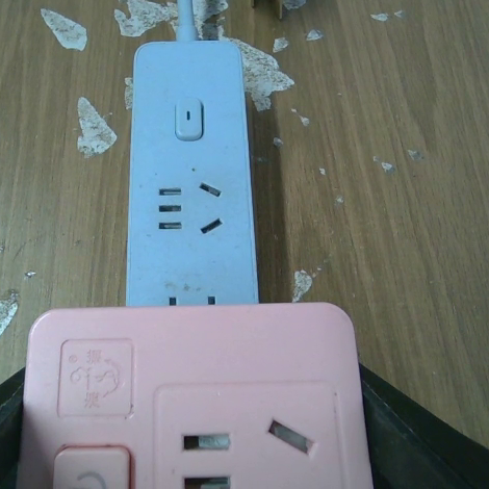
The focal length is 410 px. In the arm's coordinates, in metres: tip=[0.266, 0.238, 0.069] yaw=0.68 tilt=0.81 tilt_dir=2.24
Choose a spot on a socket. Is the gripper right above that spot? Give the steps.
Socket: pixel (191, 236)
Spot straight below the gripper: (194, 380)
Offset right in the picture ≈ 0.000 m
Offset up in the picture ≈ 0.048 m
Picture right, in the arm's axes = (cos(yaw), sin(yaw)) = (cos(0.68), sin(0.68)) = (0.778, 0.629)
Picture up, in the arm's axes = (-sin(yaw), cos(yaw)) = (-0.629, 0.778)
Move = offset right × picture right + offset up × picture up = 0.000 × (0.778, 0.629) + 0.048 × (-0.629, 0.778) = (-0.030, 0.037) m
Goal = tip + move = (0.266, 0.238) + (-0.030, 0.037) = (0.236, 0.275) m
Length of the move = √((-0.030)² + 0.037²) = 0.048 m
Lined up (within 0.02 m)? 0.048 ≥ 0.02, so no
